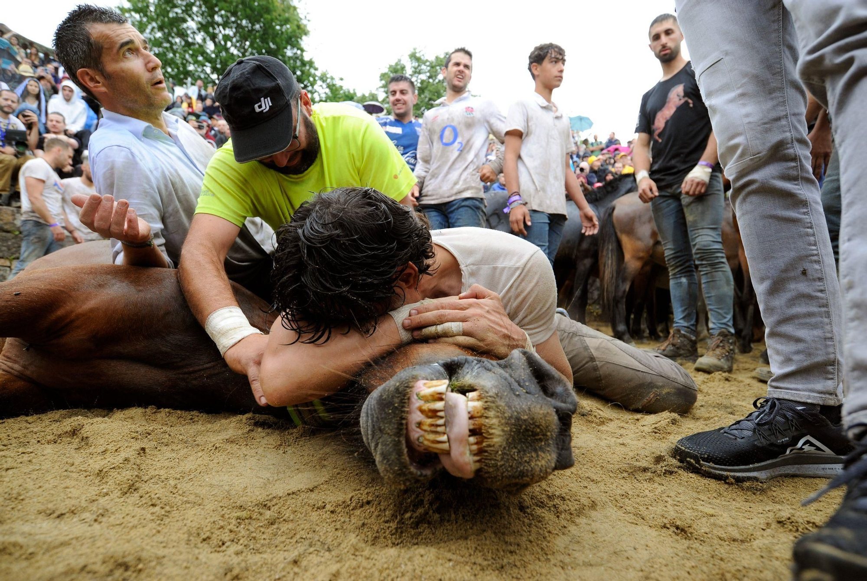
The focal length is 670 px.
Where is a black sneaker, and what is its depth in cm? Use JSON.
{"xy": [770, 444], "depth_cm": 118.2}
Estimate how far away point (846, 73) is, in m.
0.870
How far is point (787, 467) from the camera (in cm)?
119.5
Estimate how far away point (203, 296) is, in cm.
143.0
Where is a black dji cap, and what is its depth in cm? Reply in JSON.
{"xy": [257, 106], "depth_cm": 151.5}
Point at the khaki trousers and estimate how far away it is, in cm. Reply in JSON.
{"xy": [624, 371], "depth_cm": 180.1}
